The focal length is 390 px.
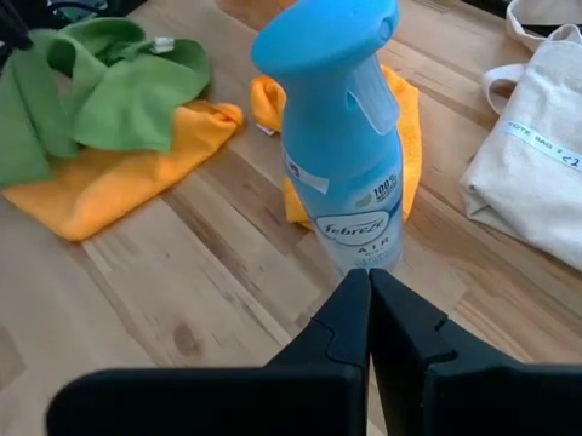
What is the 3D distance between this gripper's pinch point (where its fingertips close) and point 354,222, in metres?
0.10

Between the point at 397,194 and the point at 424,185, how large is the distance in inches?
6.63

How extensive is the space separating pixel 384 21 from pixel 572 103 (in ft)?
0.91

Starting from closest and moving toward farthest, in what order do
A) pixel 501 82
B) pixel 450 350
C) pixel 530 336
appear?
pixel 450 350
pixel 530 336
pixel 501 82

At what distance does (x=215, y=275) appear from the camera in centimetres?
36.6

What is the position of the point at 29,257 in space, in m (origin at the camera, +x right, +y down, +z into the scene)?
(-0.263, 0.040, 0.428)

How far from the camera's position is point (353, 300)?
3.23 inches

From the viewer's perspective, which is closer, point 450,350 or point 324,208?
point 450,350

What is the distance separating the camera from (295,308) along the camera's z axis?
33.3 cm

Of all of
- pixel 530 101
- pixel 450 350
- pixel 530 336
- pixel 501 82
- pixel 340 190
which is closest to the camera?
pixel 450 350

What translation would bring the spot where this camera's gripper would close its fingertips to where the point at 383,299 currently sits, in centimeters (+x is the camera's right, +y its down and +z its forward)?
(-0.3, -0.1, -2.5)

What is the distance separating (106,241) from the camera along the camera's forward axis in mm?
414

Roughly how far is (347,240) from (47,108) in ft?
1.20

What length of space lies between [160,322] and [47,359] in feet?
0.35

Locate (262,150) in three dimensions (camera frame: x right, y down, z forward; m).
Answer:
(-0.028, -0.070, 0.417)

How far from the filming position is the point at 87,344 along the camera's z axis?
1.202 feet

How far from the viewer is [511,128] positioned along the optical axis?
302 millimetres

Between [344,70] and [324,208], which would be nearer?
[344,70]

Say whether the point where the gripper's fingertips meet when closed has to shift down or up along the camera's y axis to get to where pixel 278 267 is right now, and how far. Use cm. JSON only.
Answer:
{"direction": "down", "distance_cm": 2.5}

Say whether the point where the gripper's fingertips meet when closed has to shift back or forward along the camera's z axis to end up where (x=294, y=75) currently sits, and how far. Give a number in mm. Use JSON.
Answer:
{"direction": "forward", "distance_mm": 20}

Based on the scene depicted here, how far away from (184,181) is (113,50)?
179 millimetres

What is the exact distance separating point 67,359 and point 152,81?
0.28 m

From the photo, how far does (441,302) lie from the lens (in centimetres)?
30.3

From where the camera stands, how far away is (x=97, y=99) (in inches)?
16.00

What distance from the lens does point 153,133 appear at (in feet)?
1.33

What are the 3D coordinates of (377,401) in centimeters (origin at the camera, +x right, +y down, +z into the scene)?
(6.5, 13.6, 28.5)
